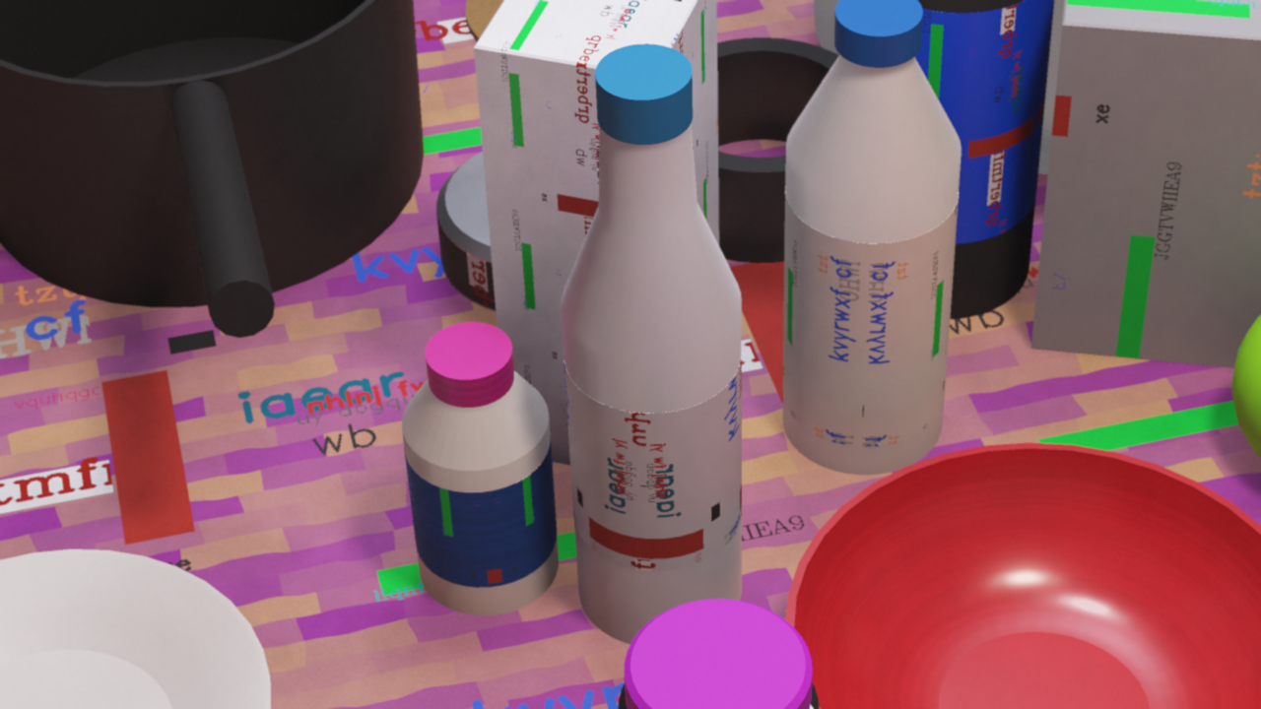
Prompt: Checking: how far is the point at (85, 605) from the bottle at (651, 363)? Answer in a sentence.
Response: The straight-line distance between the point at (85, 605) and the bottle at (651, 363) is 24.3 centimetres.

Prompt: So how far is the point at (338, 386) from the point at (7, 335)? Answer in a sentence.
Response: The point at (338, 386) and the point at (7, 335) sit about 14.4 centimetres from each other.

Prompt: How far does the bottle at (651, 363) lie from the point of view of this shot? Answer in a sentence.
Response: The distance from the camera to the bottle at (651, 363) comes out to 84.2 centimetres.

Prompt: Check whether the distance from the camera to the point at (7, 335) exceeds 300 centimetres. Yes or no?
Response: no

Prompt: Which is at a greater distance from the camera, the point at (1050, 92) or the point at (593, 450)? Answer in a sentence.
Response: Ranking the point at (1050, 92) and the point at (593, 450) by depth, the farther comes out as the point at (1050, 92).

